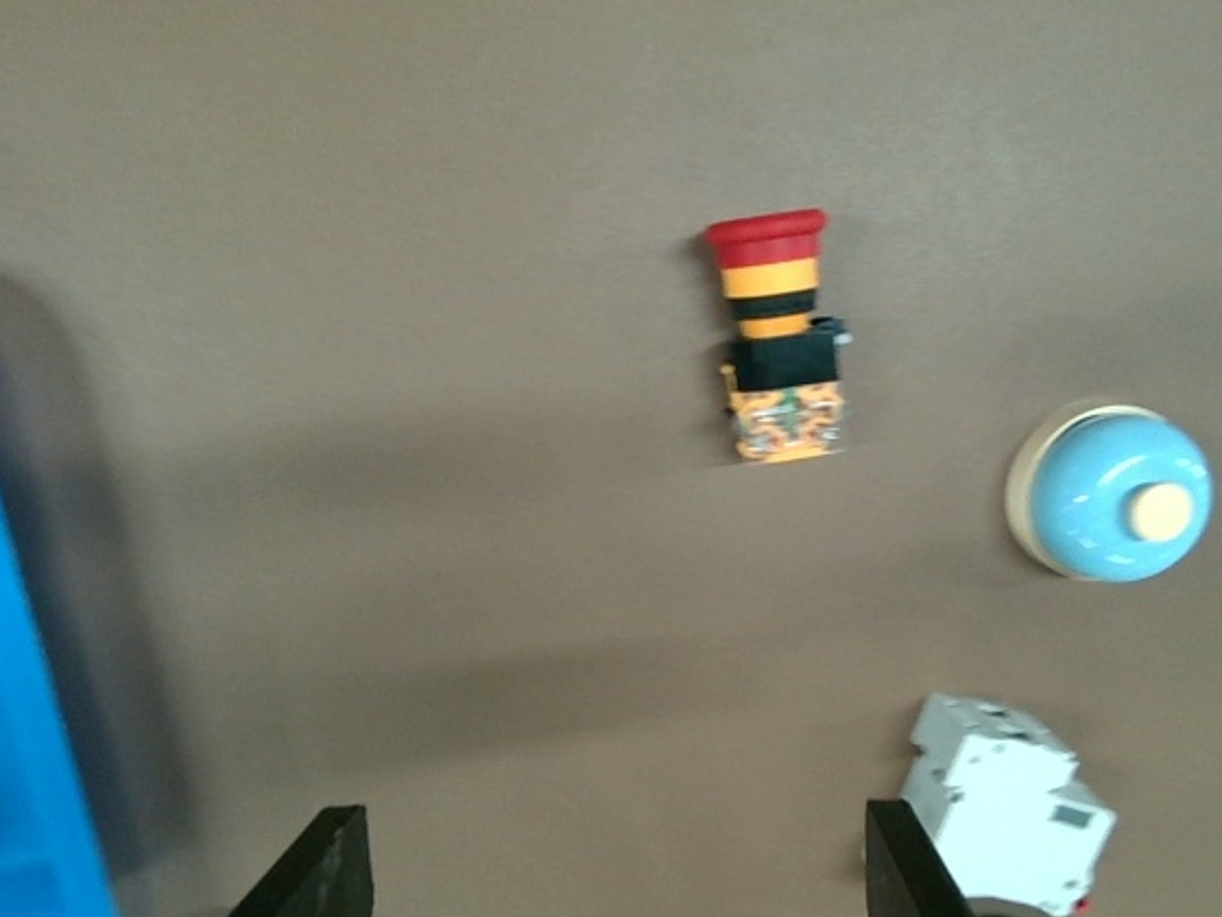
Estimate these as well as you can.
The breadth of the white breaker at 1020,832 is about 73 mm.
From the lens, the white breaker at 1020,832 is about 300 mm away.
